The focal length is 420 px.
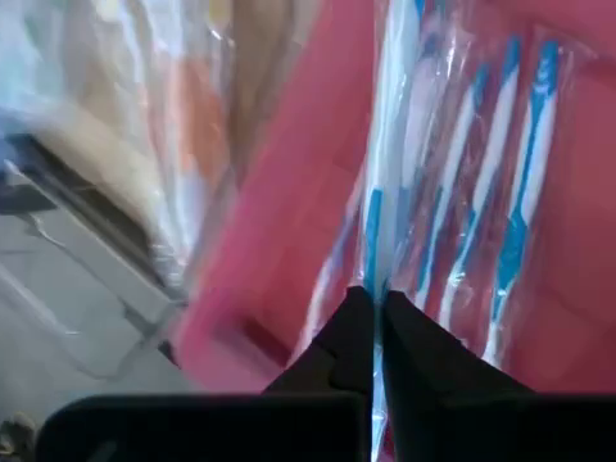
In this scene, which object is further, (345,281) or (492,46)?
(345,281)

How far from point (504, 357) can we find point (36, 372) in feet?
8.091

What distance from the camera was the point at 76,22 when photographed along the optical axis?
30.6 cm

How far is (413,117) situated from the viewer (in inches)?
7.65

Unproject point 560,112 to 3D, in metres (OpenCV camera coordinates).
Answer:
(0.115, -0.054, 0.181)

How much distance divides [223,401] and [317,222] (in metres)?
0.212

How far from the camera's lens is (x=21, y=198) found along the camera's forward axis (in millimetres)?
339

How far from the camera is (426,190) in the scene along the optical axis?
20.0 cm

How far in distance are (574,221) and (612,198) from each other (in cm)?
1.9

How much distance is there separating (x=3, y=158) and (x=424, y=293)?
0.329 metres

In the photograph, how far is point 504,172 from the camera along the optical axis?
18.8 centimetres

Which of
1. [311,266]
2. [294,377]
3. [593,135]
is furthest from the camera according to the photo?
[311,266]

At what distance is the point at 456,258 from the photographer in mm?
204

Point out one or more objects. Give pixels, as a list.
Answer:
- wrapped blue toothbrush (374, 231)

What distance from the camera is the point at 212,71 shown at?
23.1 cm

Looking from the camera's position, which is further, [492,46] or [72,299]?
[72,299]

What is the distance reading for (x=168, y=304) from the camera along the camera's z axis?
0.954 feet

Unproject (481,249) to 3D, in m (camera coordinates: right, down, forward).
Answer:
(0.086, 0.009, 0.200)
